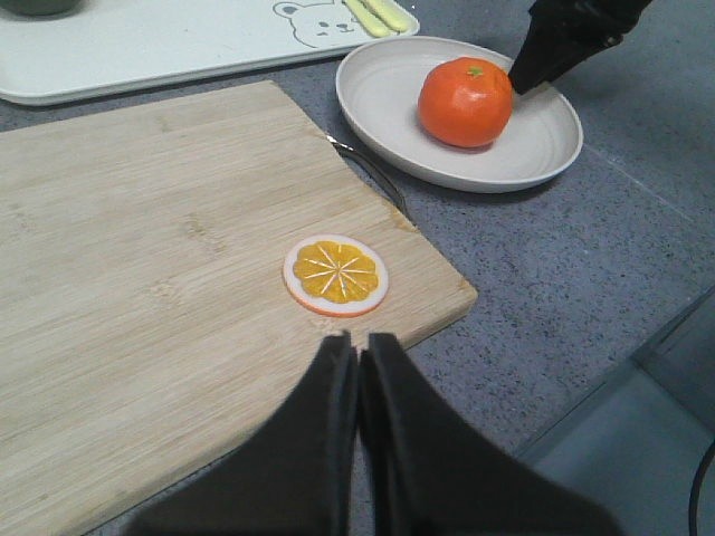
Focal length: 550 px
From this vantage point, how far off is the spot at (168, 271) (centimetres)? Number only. 29.0
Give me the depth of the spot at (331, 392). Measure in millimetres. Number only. 94
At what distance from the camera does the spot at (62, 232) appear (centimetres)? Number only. 29.5
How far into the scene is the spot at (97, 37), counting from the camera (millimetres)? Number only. 445
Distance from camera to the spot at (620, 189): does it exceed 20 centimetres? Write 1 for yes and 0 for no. 1
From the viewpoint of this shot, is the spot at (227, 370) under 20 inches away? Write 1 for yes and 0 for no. 1
